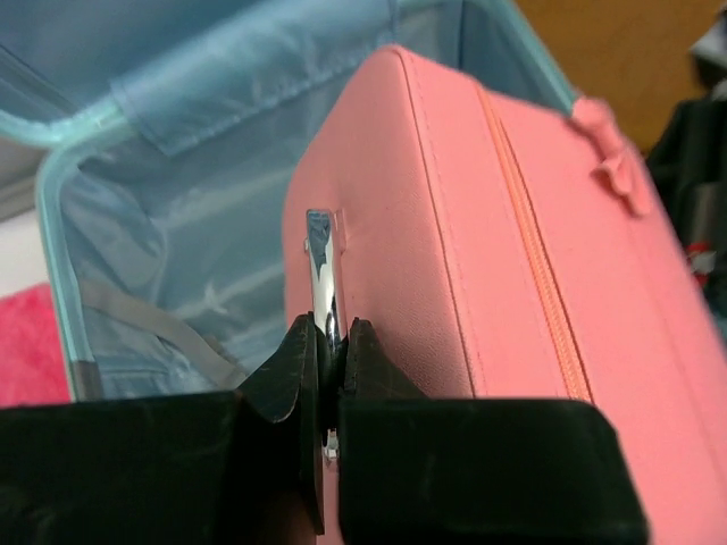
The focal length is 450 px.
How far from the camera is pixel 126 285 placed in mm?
402

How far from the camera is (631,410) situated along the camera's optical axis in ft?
0.445

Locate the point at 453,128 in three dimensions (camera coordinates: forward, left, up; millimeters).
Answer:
(141, -27, 46)

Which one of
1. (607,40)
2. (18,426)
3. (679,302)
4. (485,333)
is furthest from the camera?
(607,40)

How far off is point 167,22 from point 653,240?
0.364m

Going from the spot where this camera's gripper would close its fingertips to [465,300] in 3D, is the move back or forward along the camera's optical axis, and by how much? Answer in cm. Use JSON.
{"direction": "back", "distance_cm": 3.2}

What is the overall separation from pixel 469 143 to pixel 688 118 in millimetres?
148

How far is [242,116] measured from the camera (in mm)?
401

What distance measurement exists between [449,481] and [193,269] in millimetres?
439

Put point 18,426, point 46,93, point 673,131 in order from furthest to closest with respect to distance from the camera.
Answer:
1. point 46,93
2. point 673,131
3. point 18,426

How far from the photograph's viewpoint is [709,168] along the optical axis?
0.668 ft

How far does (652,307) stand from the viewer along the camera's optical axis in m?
0.161

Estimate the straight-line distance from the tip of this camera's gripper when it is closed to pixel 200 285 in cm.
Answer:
31.7

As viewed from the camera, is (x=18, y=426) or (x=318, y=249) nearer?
(x=18, y=426)

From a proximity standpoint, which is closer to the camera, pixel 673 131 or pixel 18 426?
pixel 18 426

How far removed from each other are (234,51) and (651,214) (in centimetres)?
32.5

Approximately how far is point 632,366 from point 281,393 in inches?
4.65

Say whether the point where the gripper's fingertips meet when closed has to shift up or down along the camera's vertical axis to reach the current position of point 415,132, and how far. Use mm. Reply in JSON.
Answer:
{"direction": "up", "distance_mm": 61}

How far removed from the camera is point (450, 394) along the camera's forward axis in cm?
11.3

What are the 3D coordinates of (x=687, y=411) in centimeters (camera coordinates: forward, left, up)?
(14.8, -10.8, -4.7)

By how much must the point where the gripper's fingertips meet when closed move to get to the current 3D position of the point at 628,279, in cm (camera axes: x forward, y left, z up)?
(1.1, -10.2, 1.6)

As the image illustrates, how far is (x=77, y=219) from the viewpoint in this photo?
384 millimetres

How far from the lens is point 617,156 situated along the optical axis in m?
0.179

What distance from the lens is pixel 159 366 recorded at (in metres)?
0.390

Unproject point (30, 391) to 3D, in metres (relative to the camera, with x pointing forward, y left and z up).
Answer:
(0.402, 0.308, -0.108)

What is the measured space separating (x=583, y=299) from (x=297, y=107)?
13.67 inches
